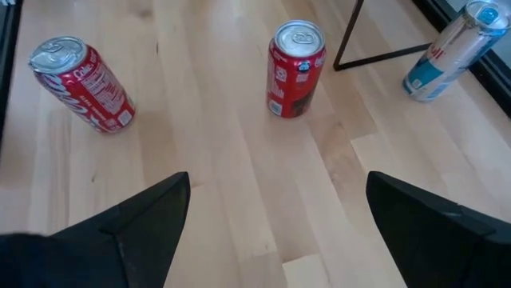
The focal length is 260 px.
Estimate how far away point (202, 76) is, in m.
0.407
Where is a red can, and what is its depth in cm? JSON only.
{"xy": [73, 73], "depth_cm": 26.1}
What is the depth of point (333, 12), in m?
0.474
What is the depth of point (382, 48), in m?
0.436
